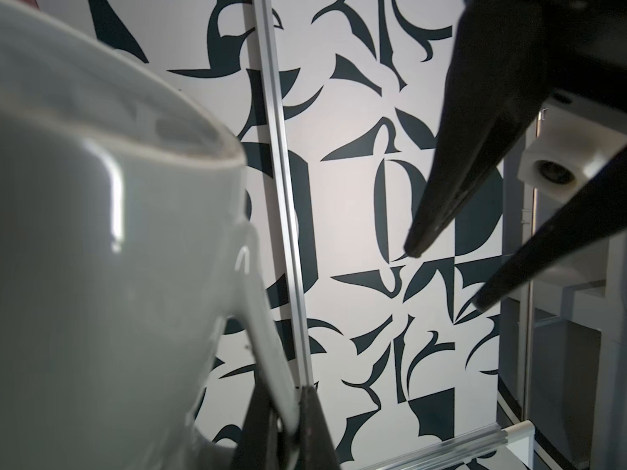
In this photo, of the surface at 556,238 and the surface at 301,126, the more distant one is the surface at 301,126.
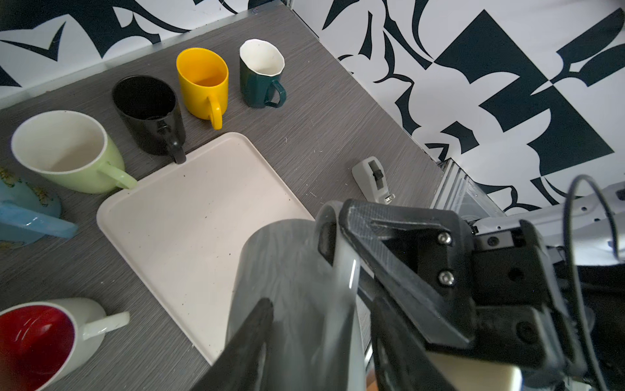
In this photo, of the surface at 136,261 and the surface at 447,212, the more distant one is the surface at 136,261.
